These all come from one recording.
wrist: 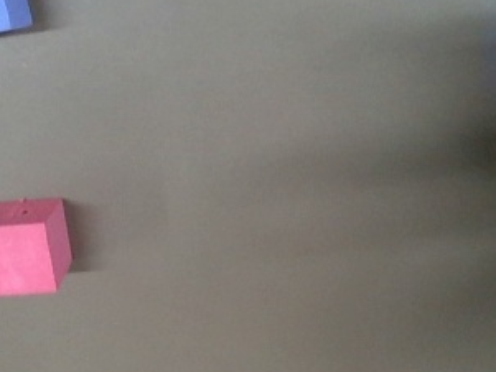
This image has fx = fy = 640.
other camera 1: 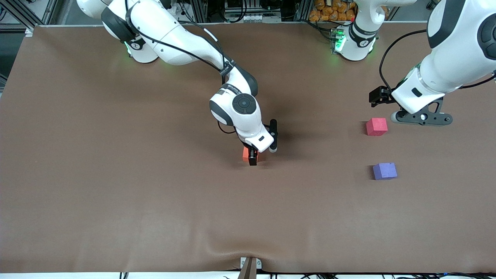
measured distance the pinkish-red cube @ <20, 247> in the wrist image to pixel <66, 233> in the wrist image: 0.059 m
